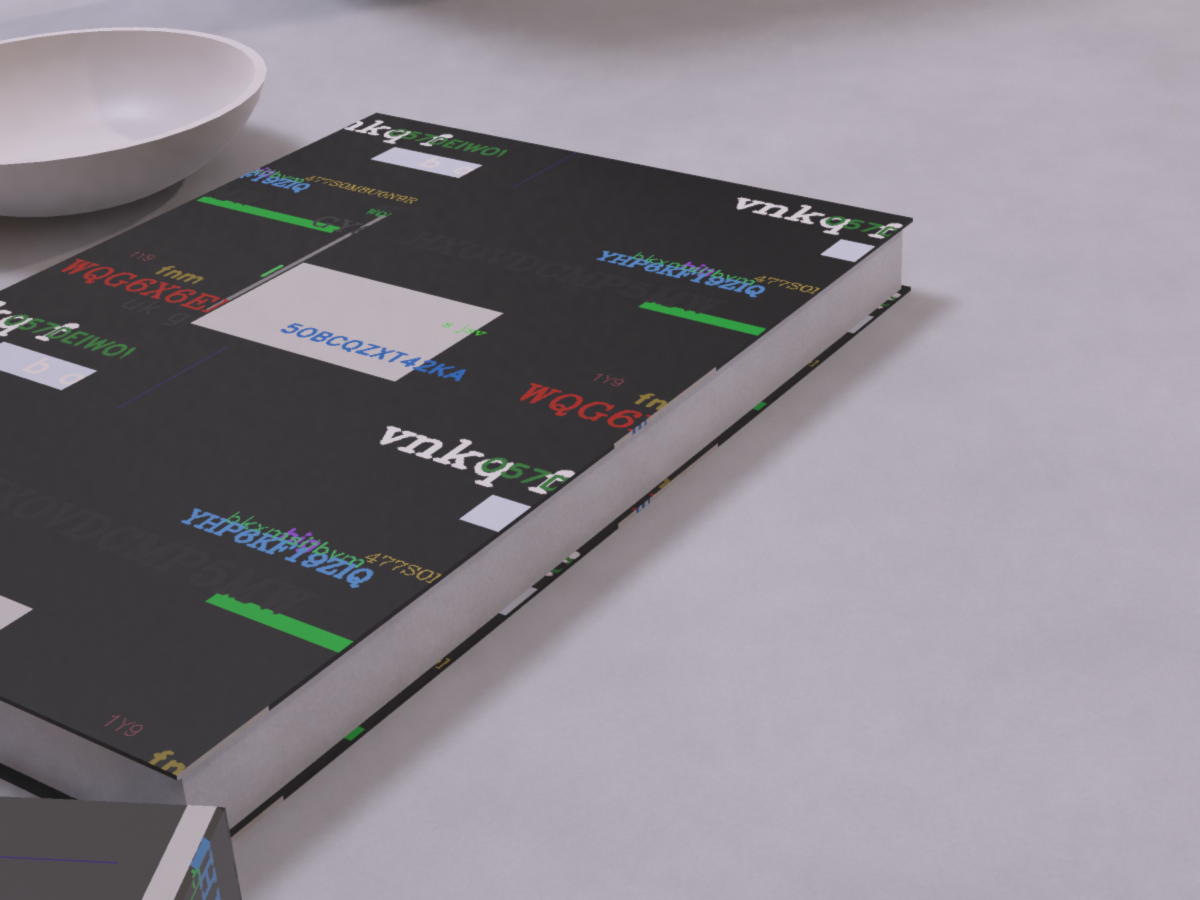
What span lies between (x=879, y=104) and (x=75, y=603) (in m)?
0.32

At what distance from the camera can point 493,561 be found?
0.34 meters

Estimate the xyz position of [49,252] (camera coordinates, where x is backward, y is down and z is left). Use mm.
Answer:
(-509, -51, 141)

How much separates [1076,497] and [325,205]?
19.8 centimetres

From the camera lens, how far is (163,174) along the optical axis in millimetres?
514

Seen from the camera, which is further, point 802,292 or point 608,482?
point 802,292

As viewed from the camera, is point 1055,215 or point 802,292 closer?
point 802,292

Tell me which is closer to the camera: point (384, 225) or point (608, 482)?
point (608, 482)

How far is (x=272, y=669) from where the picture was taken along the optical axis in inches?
12.15

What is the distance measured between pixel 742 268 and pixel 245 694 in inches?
6.83

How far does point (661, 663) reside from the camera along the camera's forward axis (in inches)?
13.24

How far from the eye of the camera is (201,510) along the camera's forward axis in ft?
1.16

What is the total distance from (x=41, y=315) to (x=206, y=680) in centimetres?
15.2

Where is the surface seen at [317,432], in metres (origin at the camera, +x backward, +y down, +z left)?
(-0.376, -0.003, 0.054)

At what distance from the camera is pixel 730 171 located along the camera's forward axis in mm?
534

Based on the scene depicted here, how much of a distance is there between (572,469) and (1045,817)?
0.11 metres

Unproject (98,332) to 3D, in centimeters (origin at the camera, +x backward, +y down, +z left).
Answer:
(-42.1, -2.5, 10.6)

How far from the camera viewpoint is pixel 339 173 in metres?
0.50

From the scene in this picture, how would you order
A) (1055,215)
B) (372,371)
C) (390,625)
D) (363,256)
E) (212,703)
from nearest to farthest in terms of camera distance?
(212,703) → (390,625) → (372,371) → (363,256) → (1055,215)

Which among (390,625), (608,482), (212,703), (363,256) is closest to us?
(212,703)

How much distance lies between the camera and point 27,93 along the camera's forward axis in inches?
22.87

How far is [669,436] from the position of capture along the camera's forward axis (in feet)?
1.27

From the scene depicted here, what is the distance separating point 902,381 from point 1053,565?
0.251ft
